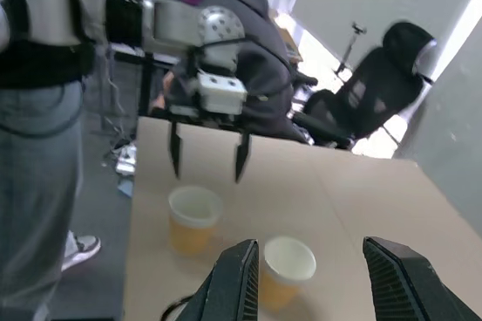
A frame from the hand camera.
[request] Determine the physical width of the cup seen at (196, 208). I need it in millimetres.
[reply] 62
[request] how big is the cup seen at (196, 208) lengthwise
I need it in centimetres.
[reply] 9.8
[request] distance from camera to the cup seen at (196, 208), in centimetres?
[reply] 48.8
